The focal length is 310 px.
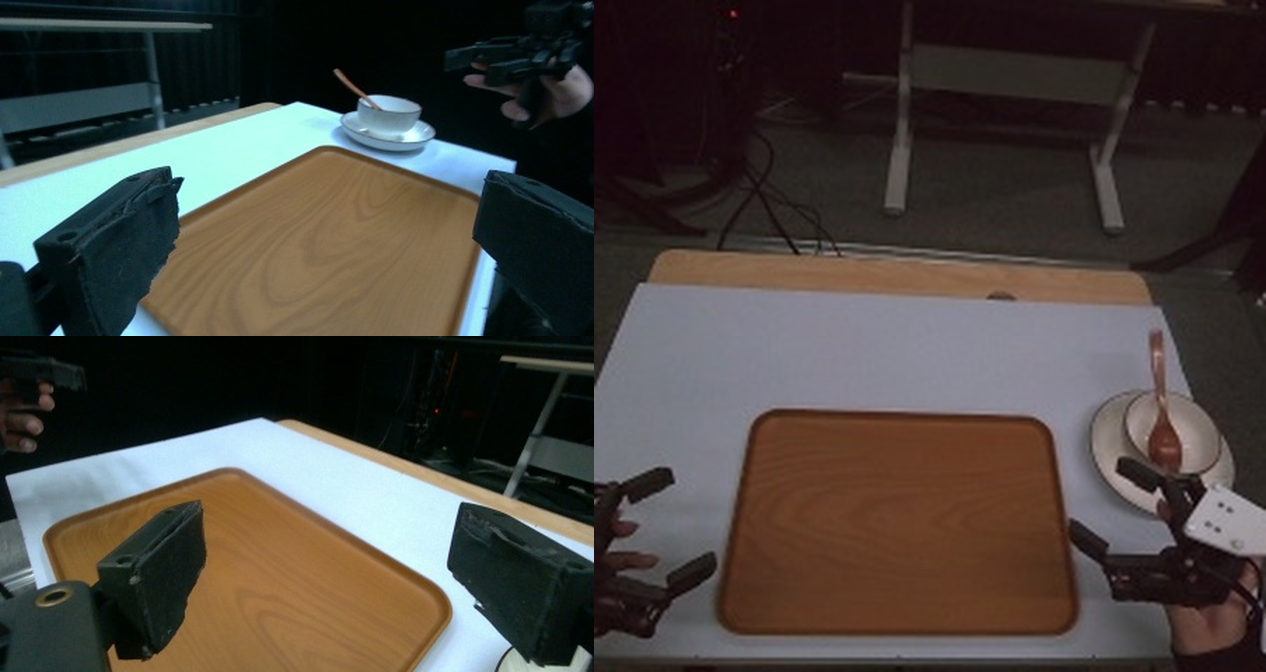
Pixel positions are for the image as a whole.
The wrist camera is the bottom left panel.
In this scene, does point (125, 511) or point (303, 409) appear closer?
point (125, 511)

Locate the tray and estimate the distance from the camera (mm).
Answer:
(280, 574), 313 mm

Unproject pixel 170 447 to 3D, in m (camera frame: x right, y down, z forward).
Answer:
(-0.251, -0.112, 0.603)

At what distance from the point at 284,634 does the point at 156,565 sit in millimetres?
211

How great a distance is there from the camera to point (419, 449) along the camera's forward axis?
2.15 metres

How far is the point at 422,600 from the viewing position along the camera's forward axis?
290 mm

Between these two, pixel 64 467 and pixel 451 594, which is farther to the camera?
pixel 64 467

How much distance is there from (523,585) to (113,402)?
47.90 inches

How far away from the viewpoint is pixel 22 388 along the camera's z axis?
34.2 cm

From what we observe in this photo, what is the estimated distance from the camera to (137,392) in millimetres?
1063

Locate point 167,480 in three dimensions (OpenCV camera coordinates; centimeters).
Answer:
(-20.5, -3.6, 48.3)

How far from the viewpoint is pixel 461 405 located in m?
2.08

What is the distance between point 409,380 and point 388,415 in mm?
198

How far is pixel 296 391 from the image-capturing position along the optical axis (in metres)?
1.59

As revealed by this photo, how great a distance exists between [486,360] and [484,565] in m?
2.31

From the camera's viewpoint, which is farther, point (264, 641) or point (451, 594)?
point (451, 594)

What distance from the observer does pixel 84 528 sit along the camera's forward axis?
0.37 meters

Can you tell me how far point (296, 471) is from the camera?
0.53 meters
